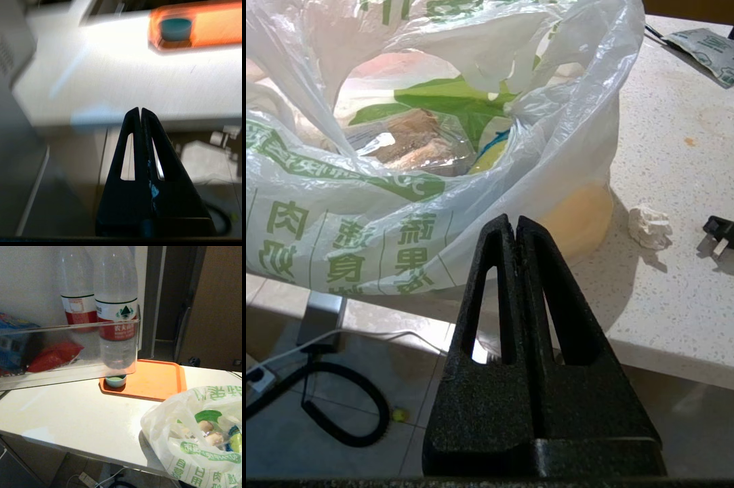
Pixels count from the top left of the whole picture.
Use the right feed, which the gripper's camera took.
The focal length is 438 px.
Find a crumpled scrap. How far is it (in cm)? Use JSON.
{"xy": [648, 226], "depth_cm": 41.4}
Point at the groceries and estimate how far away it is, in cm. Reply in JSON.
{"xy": [421, 135], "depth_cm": 46.2}
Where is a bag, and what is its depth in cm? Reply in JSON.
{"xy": [312, 169], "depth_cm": 33.1}
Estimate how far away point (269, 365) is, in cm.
121.8
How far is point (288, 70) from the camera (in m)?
0.37
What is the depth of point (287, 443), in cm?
107.5
